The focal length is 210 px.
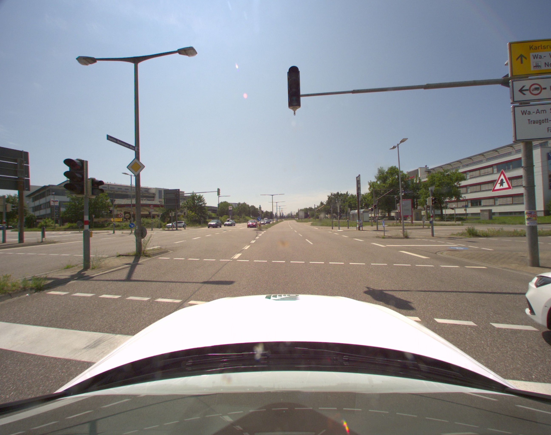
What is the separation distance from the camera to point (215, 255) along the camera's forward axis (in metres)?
8.97

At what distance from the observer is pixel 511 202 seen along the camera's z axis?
3877cm

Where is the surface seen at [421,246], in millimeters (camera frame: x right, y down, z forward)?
(7358, 1540, 10709)

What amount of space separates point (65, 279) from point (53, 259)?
4713 millimetres

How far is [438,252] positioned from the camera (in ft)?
29.0

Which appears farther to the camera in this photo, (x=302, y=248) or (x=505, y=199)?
(x=505, y=199)

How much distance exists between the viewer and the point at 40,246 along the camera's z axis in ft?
41.9

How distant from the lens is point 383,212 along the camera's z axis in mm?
73558

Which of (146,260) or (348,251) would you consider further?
(348,251)

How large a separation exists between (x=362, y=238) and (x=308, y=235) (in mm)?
4981

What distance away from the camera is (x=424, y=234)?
56.5ft

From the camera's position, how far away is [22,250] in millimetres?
11052

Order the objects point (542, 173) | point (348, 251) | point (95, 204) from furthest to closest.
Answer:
point (95, 204)
point (542, 173)
point (348, 251)

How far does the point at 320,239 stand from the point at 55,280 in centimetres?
1332

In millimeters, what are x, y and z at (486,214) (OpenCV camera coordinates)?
(32669, -232, 32501)

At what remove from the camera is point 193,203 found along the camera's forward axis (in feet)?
189

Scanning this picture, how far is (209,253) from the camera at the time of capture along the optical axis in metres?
9.60

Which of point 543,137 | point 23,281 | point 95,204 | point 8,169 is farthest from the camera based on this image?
point 95,204

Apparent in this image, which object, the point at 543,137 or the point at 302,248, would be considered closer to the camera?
the point at 543,137

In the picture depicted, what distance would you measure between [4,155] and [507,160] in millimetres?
67572

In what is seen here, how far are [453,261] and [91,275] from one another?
37.3 ft

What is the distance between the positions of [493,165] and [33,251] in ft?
214

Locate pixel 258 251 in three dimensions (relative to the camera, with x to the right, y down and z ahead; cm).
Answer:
(-101, 166, 988)
